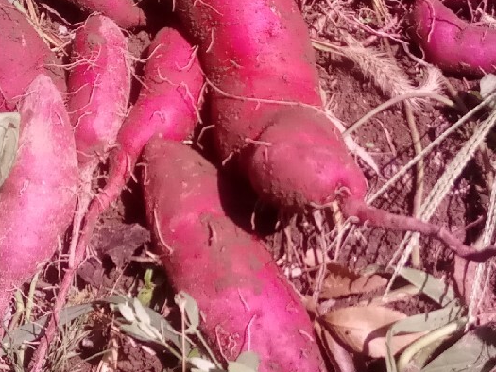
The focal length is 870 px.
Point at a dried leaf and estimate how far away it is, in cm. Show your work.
Pixel: (367, 329)
Opposite edges: (321, 319), (416, 339)
Span in the image = √((416 - 321)² + (339 - 319)²) = 97 px
Real span ≈ 5.9 cm
Depth = focal length × real span / span in the image = 870 × 5.9 / 97 = 52.9 cm
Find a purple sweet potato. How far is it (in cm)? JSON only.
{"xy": [254, 63], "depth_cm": 56.4}
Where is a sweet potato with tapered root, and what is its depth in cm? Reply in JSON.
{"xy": [227, 268], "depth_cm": 53.1}
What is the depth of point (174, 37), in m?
0.60
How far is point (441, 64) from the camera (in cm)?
58.7
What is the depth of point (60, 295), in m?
0.55
